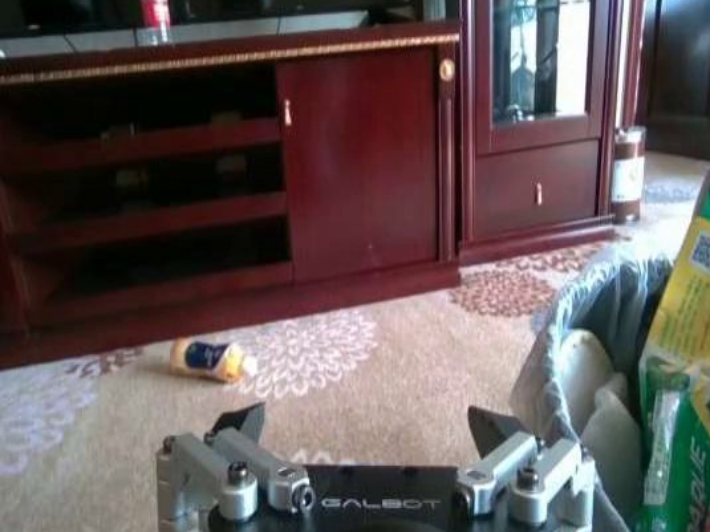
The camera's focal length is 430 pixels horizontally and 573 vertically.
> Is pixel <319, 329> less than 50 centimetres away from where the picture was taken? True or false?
false
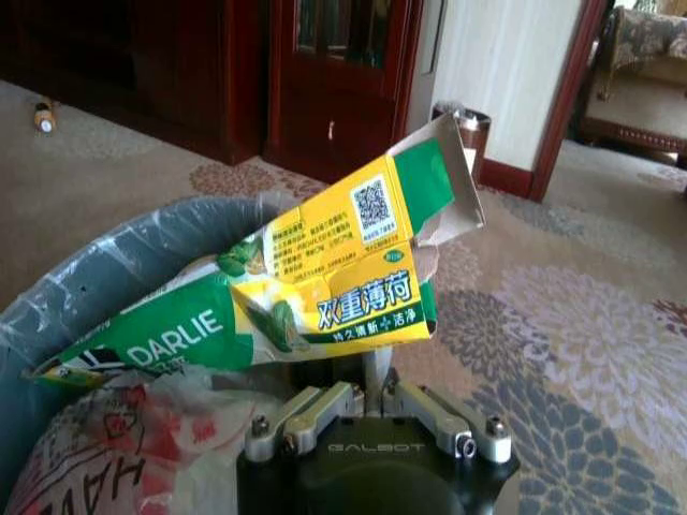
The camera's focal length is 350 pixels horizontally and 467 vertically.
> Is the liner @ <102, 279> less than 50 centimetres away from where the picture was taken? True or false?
true
